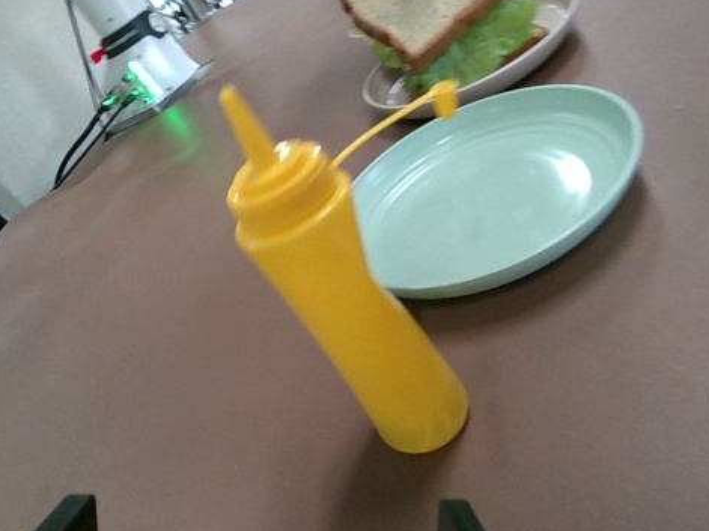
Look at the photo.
Which of the two, the spot at pixel 640,435 or the spot at pixel 450,191, is further from the camera? Use a full sentence. -> Looking at the spot at pixel 640,435 and the spot at pixel 450,191, the one further back is the spot at pixel 450,191.
Which of the two, the spot at pixel 103,39 or the spot at pixel 322,443, is further from the camera? Use a full sentence. -> Looking at the spot at pixel 103,39 and the spot at pixel 322,443, the one further back is the spot at pixel 103,39.
Which of the two, the spot at pixel 420,348 or the spot at pixel 310,439, is further from the camera? Use a full sentence. -> Looking at the spot at pixel 420,348 and the spot at pixel 310,439, the one further back is the spot at pixel 310,439.
Give me the depth of the spot at pixel 264,373. No need to be exact. Use a full sentence. -> The spot at pixel 264,373 is at a depth of 37cm.
From the spot at pixel 103,39, how far is the spot at pixel 640,435? No need to be exact. Use a full sentence. -> A straight line from the spot at pixel 103,39 to the spot at pixel 640,435 would be 116cm long.
